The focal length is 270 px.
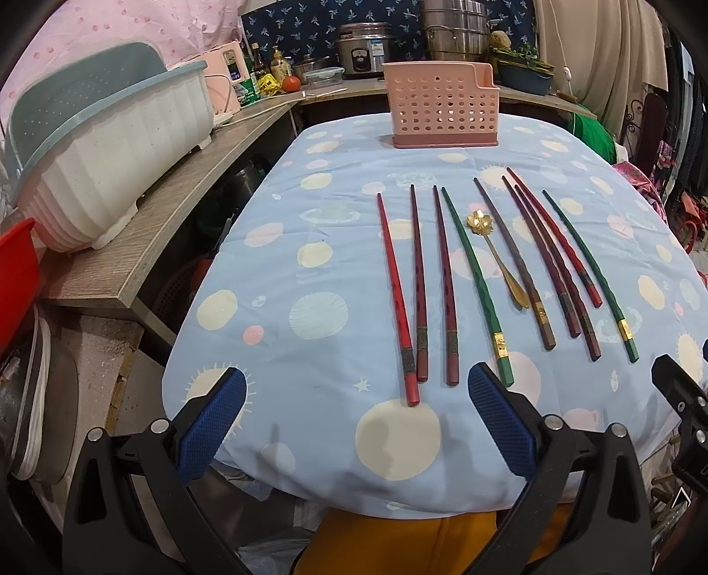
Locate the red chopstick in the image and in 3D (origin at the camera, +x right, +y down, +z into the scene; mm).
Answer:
(397, 294), at (33, 6, 212)

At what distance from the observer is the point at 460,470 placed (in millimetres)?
125

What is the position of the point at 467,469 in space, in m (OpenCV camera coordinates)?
(0.067, 0.108, 0.125)

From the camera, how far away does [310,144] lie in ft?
1.569

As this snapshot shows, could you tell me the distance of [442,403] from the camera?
6.11 inches

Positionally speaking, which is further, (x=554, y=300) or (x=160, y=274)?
(x=160, y=274)

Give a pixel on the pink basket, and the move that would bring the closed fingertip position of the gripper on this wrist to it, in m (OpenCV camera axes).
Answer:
[440, 106], offset (0.132, -0.310, 0.205)

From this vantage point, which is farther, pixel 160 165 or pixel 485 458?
pixel 160 165

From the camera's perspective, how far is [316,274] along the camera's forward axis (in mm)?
245

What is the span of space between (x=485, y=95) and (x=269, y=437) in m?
0.502

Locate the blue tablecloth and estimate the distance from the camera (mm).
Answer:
[283,274], 251 mm

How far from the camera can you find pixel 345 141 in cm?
45.5

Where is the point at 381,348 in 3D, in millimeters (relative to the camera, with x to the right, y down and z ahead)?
(18, 43, 188)

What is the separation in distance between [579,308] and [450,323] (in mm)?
119

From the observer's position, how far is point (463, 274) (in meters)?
0.217

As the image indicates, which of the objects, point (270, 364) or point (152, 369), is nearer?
point (270, 364)

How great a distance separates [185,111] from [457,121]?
45.0cm

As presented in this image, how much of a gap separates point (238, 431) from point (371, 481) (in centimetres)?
9.7

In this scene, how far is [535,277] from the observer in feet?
0.659

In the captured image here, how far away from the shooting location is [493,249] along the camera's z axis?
229 mm

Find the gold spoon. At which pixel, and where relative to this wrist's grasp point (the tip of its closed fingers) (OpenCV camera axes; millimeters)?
[500, 263], offset (130, -55, 87)

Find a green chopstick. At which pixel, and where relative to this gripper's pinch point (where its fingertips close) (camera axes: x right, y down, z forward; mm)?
[482,288], offset (102, -34, 70)
